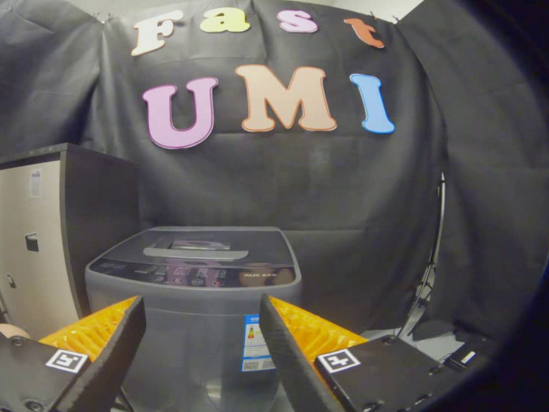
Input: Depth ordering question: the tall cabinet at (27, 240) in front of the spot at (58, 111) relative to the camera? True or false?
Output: true
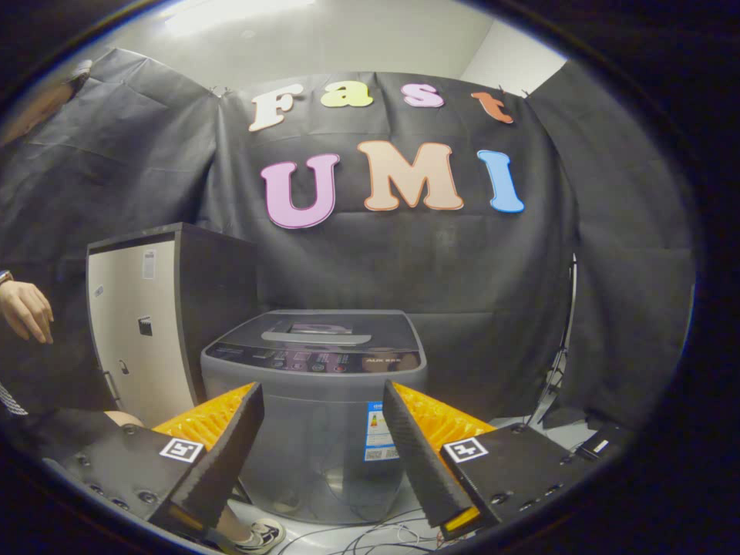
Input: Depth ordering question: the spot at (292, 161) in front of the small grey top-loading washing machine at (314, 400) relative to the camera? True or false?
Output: false
